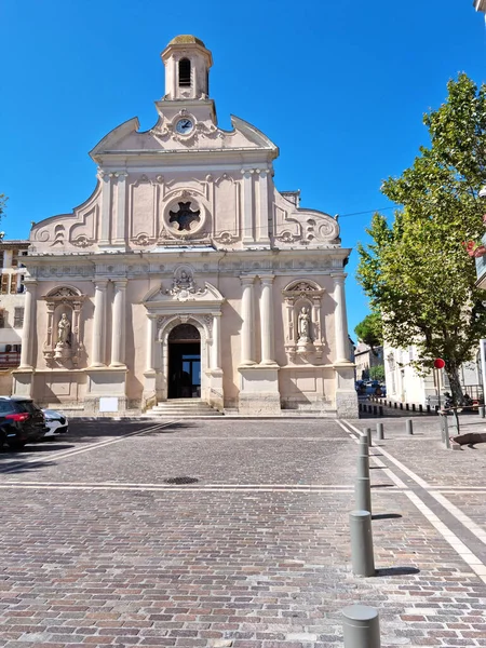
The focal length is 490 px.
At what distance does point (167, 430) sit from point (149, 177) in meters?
16.5

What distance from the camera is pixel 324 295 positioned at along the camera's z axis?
27.3 m

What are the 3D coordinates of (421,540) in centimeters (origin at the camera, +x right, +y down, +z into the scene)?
(196, 237, 543)

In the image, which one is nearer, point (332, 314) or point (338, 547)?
point (338, 547)

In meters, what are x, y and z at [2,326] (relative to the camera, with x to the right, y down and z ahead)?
(-20.46, 0.23, 42.12)

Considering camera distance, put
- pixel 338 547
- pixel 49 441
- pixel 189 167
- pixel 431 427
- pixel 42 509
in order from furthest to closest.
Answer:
pixel 189 167
pixel 431 427
pixel 49 441
pixel 42 509
pixel 338 547

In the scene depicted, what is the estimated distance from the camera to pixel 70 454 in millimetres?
12484

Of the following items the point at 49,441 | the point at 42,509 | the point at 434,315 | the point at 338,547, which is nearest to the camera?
the point at 338,547

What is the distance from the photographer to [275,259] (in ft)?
90.8

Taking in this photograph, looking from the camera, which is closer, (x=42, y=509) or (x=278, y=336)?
(x=42, y=509)

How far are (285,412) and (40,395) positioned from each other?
13368 millimetres

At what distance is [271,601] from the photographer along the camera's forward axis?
3.97 m

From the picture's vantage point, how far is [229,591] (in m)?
4.17

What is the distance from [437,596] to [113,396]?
24.0 metres

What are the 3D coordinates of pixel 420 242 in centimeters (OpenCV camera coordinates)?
(815, -374, 2270)

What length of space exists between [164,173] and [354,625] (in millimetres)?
29312

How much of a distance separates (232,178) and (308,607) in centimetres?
2732

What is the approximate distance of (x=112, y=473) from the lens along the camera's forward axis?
9625 millimetres

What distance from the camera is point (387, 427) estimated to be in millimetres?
20047

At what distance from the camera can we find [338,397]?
25.6 metres

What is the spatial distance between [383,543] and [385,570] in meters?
0.84

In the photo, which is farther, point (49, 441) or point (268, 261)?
point (268, 261)

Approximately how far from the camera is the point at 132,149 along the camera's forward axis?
2920 centimetres
